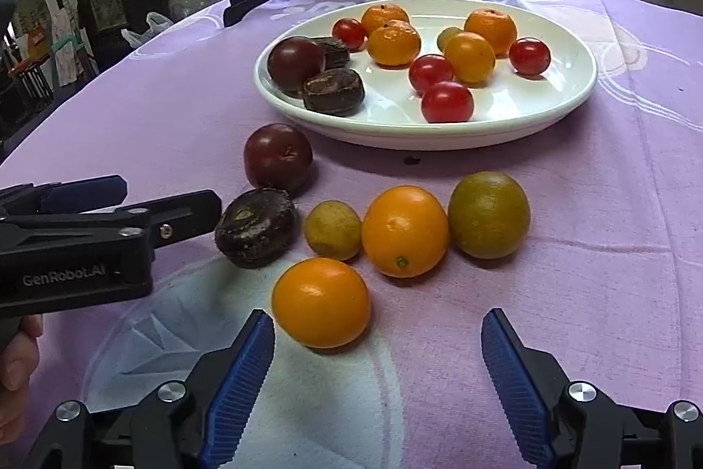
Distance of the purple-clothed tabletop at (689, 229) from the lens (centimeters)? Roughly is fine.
around 16 cm
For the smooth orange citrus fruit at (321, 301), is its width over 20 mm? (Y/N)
Y
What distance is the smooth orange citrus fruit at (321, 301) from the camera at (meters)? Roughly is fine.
around 0.13 m
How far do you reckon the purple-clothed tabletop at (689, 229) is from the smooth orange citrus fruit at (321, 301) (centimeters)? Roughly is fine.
around 19 cm
